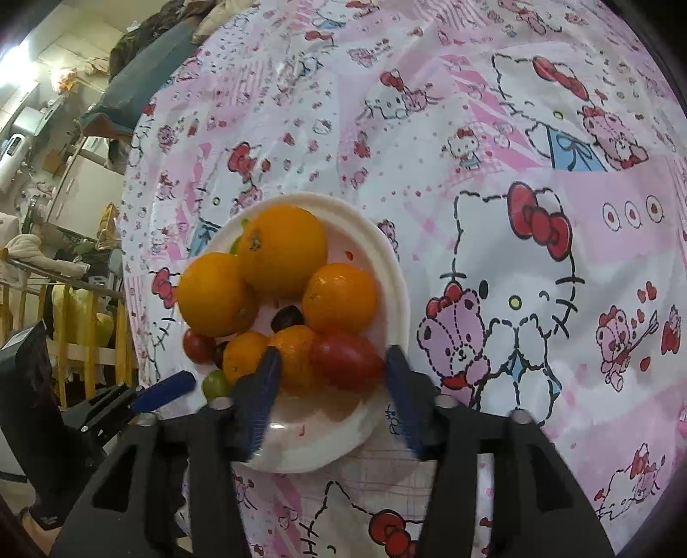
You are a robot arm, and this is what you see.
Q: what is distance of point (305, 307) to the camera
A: 149 mm.
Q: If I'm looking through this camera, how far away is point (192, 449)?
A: 56 mm.
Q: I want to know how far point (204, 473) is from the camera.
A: 49 mm.
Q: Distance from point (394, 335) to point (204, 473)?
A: 108 mm.
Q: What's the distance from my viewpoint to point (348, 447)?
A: 119 mm.
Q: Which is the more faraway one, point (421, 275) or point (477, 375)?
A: Point (421, 275).
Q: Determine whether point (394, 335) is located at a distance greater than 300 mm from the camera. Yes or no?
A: No.
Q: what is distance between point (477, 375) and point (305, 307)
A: 101 mm.
